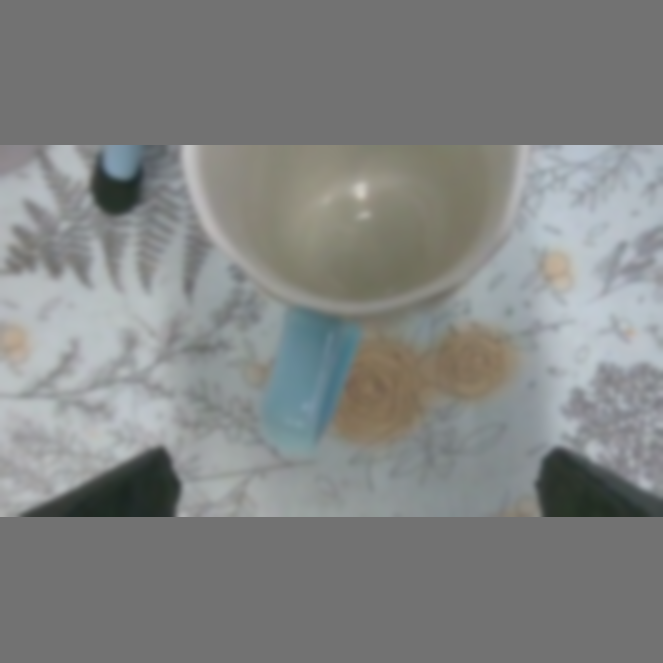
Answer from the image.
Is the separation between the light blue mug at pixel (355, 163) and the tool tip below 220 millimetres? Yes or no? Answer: Yes
